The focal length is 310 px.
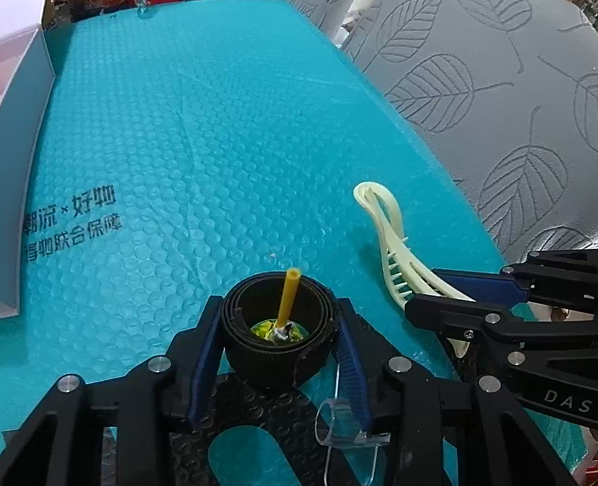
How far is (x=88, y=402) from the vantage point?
0.060m

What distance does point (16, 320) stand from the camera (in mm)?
110

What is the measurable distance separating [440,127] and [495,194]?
3.80 inches

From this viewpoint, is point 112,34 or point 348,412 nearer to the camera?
point 348,412

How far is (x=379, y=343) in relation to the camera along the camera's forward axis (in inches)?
3.62

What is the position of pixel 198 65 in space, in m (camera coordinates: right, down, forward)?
(-0.082, -0.148, 0.220)

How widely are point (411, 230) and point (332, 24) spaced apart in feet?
1.620

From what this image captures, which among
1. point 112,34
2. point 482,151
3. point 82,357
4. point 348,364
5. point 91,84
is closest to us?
point 348,364

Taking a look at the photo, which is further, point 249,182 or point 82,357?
point 249,182

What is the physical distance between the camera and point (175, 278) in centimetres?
14.6

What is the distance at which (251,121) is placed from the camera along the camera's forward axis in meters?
0.203

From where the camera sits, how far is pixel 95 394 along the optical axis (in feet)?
0.211

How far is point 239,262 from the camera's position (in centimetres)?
15.8

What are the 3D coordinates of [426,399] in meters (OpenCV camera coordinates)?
(0.032, 0.039, 0.066)

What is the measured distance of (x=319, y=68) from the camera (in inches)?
9.70

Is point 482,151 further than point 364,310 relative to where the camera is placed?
Yes

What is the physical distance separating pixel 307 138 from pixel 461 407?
0.185 meters

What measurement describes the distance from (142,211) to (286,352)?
0.117 meters

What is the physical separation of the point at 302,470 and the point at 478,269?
16.4 cm

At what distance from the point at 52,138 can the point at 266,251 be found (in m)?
0.177

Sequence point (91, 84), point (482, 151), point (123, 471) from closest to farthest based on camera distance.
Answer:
1. point (123, 471)
2. point (91, 84)
3. point (482, 151)

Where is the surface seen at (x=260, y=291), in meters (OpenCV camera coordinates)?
(-0.015, 0.019, 0.119)

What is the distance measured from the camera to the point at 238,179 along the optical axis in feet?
0.591
